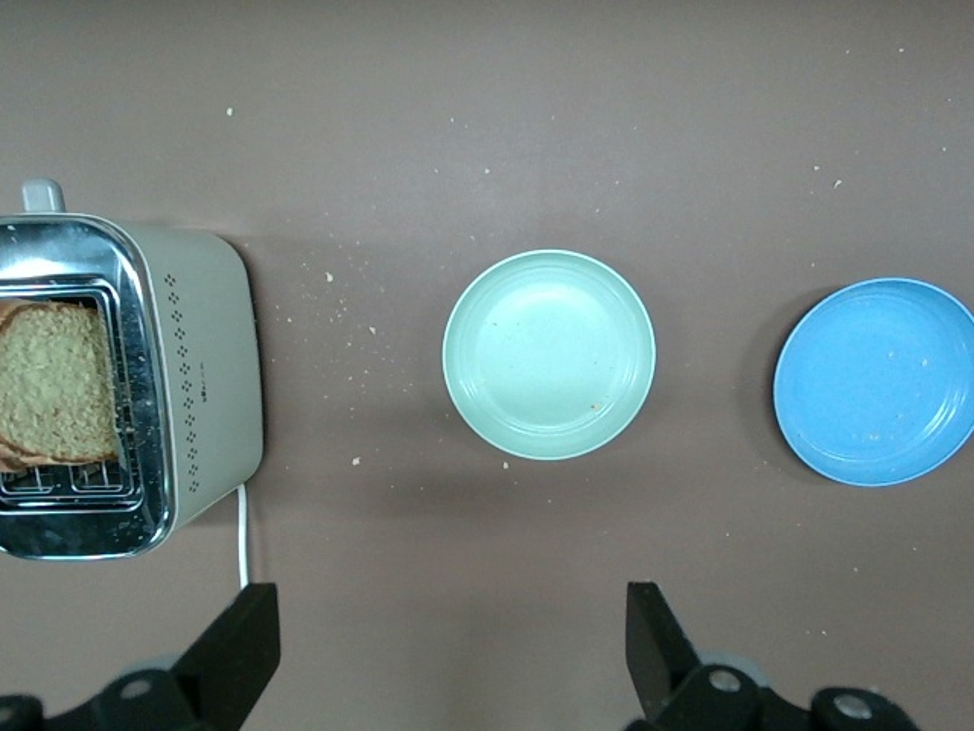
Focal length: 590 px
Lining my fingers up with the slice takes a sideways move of 27 cm to the left.
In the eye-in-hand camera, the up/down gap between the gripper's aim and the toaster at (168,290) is 10 cm up.
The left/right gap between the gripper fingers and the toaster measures 22 cm to the left.
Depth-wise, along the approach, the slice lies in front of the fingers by 22 cm.
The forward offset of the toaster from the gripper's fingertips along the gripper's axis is 27 cm.
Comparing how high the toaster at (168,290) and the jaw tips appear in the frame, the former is higher.
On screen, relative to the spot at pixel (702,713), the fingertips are higher.
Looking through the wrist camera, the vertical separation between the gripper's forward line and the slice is 4 cm up.
